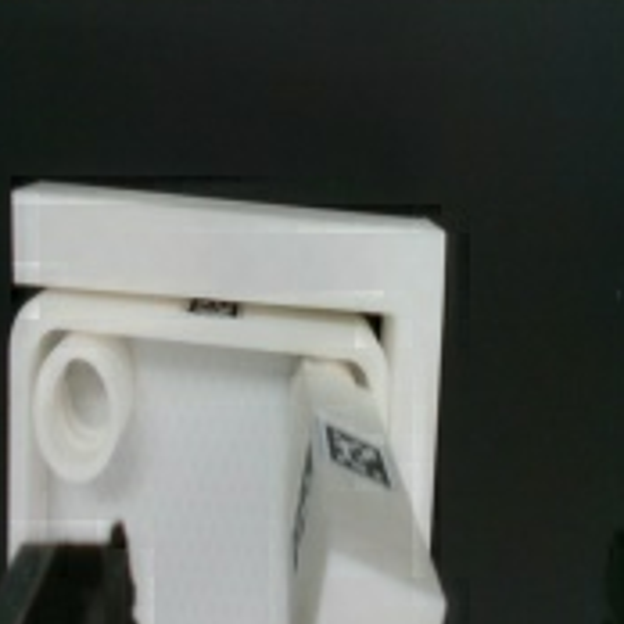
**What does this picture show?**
It shows a white assembly of parts with printed square codes, set against a white corner frame on a dark surface.

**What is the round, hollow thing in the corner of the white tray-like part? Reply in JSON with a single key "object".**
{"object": "white ring-shaped socket"}

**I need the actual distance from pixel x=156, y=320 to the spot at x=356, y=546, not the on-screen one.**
about 4.5 inches

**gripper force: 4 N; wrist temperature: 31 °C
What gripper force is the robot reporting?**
The gripper force is 4 N.

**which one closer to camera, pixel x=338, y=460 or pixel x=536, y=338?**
pixel x=338, y=460

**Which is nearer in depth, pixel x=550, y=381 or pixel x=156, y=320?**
pixel x=156, y=320

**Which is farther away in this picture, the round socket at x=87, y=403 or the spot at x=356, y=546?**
the round socket

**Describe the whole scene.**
A white tray-like part with rounded corners sits inside a white corner-shaped frame on a dark surface. A white bar with a black-and-white square code stands at the right side of the part, and a hollow round piece is in its left corner. Dark shapes, probably gripper fingers, show at the lower edges of the picture.

